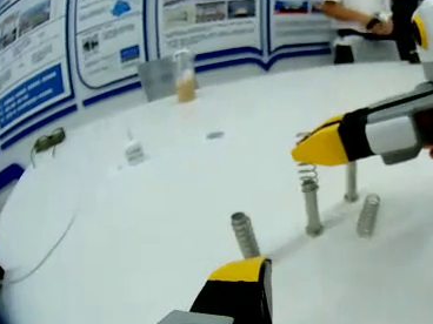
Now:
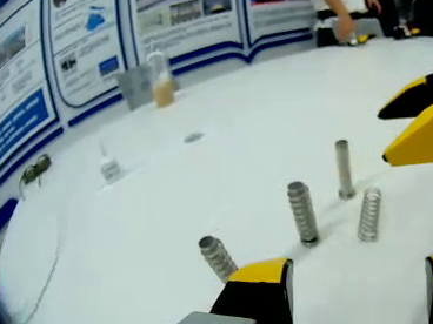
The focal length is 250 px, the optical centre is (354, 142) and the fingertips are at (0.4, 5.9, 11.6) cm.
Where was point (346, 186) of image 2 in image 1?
[351, 190]
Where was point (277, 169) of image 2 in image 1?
[289, 172]
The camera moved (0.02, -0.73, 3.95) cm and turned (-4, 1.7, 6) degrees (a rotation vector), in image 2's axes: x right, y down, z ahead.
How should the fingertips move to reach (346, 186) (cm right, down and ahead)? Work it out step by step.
Match in image 1: (351, 190)
Lens distortion: small
With the camera's turn undone = (351, 190) rotated by (4, -1.7, -6) degrees = (348, 173)
Disparity in y = 173 - 186 = -13 px
Pixels from centre = 173 - 142 = 31 px
Depth = (focal length * move down - pixels from centre * move ahead) / disparity = (250 * (-0.73) - 31 * 3.95) / (-13) = (-182.5 - 122.45) / (-13) = -304.95 / (-13) = 23.5 cm
Right of the camera = (x - centre x) * depth / focal length = (346 - 354) * 23.5 / 250 = -0.8 cm
Down from the camera = (y - centre y) * depth / focal length = (186 - 142) * 23.5 / 250 = 4.1 cm
Offset = (right, down, depth) - fingertips = (-0.8, 4.1, 23.5) - (0.4, 5.9, 11.6) = (-1.2, -1.8, 11.9) cm
If I closed now, would that point be between the fingertips? no
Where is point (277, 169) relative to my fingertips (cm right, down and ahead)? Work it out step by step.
Match in image 1: (289, 172)
Lens distortion: small
With the camera's turn undone = (289, 172) rotated by (4, -1.7, -6) degrees = (284, 162)
Disparity in x = 284 - 277 = 7 px, too small to triangulate
Depth: about 28.6 cm
Right of the camera: about -9.2 cm
Down from the camera: about 3.3 cm
Offset = (right, down, depth) - fingertips = (-9.2, 3.3, 28.6) - (0.4, 5.9, 11.6) = (-9.6, -2.6, 17.0) cm
If I closed now, would that point be between the fingertips? no
